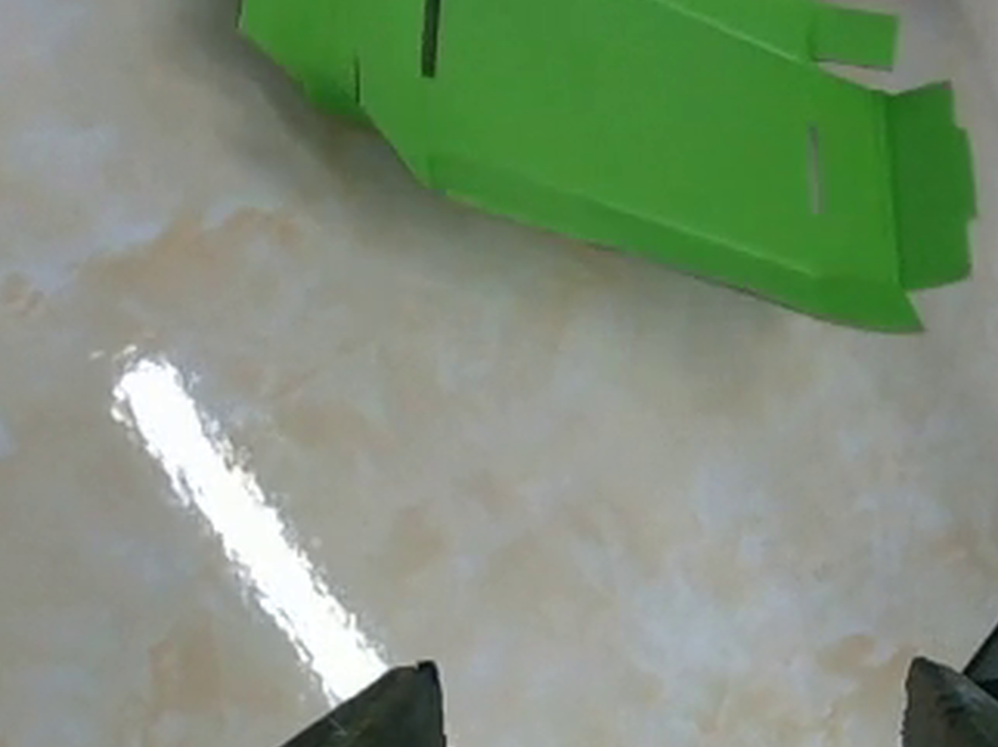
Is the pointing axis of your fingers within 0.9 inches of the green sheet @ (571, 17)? Nope.
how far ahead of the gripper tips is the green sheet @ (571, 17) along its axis 249 millimetres.
